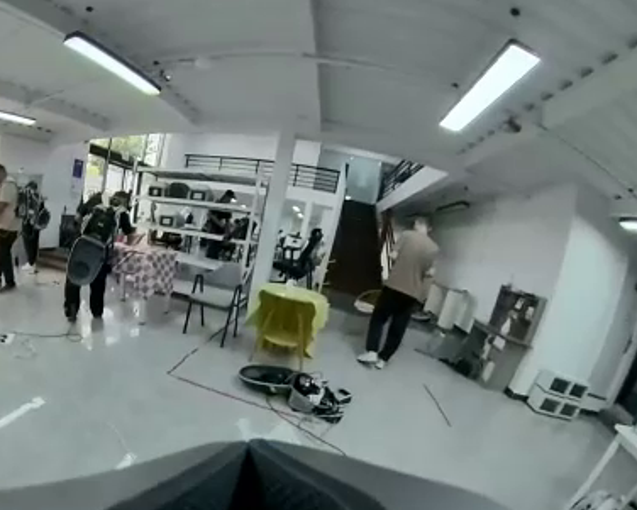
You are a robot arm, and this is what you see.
### Compute the depth of the yellow-draped table at <288, 321> in camera coordinates. Answer in cm.
238 centimetres

### Pixel <92, 295> and pixel <46, 324>: which is further from the camera?
pixel <92, 295>

### How distant is pixel <92, 295> from pixel <478, 271> (cm)?
582 centimetres

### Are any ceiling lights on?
Yes, there are bright ceiling lights on.

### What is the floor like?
Shiny, light-colored floor

### What distance is there between pixel <46, 324> and the yellow-draped table at <288, 321> (cm)?
247 centimetres

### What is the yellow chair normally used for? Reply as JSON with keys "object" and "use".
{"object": "yellow chair", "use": "sitting"}

